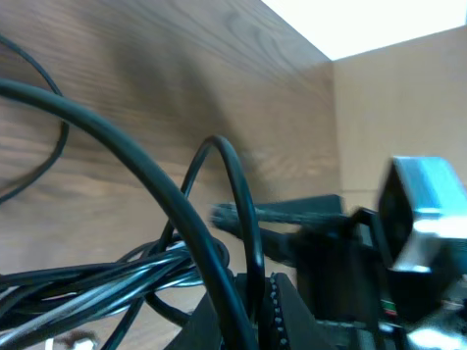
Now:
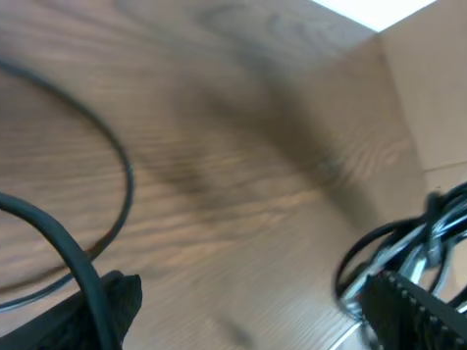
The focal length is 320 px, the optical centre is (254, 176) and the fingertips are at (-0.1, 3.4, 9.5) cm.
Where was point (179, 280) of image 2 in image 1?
[81, 206]
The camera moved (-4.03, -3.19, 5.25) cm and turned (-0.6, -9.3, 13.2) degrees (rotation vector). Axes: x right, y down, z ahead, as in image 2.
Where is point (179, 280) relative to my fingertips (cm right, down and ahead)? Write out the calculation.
Same point in image 1: (81, 206)
Lens distortion: small
Without the rotation = (81, 206) rotated by (0.6, 9.3, -13.2) degrees = (153, 231)
Parallax in y = 231 − 280 = -49 px
Pixels from centre = 231 − 176 = 55 px
Depth = (focal length × move down − pixels from centre × move ahead) / parallax = (320 × (-3.19) − 55 × 5.25) / (-49) = (-1020.8 − 288.75) / (-49) = -1309.55 / (-49) = 26.7 cm
Right of the camera = (x − centre x) × depth / focal length = (179 − 254) × 26.7 / 320 = -6.3 cm
Down from the camera = (y − centre y) × depth / focal length = (280 − 176) × 26.7 / 320 = 8.7 cm
Offset = (right, down, depth) − fingertips = (-6.3, 8.7, 26.7) − (-0.1, 3.4, 9.5) = (-6.2, 5.3, 17.2) cm
Between the fingers? no
